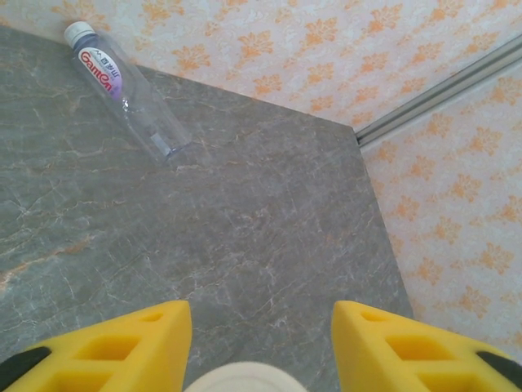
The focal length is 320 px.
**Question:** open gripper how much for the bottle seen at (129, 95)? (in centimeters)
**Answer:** 5.5 cm

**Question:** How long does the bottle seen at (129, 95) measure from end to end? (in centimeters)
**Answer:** 18.1 cm

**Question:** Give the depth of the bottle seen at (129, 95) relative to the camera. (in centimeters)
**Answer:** 35.7 cm

